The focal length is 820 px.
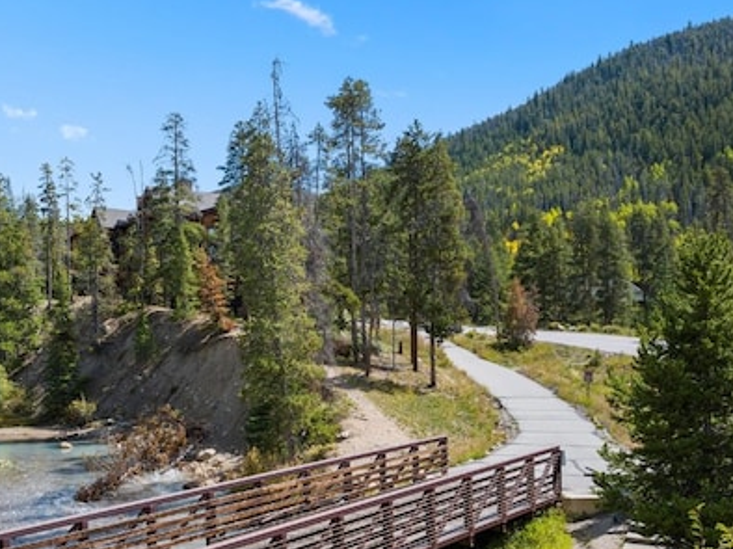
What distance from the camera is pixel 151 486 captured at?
32262mm

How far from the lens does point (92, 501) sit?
29.6 m

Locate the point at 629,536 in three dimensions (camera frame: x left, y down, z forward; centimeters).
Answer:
(-577, 578, 1808)

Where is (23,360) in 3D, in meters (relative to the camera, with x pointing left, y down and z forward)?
(26.63, 6.60, 61.35)

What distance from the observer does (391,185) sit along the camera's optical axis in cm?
4076

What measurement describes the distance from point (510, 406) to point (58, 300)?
1661 inches

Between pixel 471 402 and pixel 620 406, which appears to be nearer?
pixel 620 406

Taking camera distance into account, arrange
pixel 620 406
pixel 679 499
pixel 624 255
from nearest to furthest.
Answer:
pixel 679 499, pixel 620 406, pixel 624 255

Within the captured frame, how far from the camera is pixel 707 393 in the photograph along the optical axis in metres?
14.9

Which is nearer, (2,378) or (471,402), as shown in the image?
(471,402)

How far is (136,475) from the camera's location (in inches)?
1334

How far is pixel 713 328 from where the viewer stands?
48.9ft

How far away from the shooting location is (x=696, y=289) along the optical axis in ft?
50.4

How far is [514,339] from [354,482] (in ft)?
128

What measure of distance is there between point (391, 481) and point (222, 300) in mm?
30646

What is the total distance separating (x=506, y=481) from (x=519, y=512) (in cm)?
76

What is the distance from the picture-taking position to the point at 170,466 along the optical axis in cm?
3569

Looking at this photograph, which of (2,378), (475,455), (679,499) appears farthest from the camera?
(2,378)

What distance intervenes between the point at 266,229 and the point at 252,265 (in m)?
1.43

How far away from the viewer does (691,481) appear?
15096 mm

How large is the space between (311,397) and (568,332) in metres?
44.0

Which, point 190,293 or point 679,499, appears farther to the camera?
point 190,293

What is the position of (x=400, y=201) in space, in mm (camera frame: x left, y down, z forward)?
(-1625, -3480, 40224)
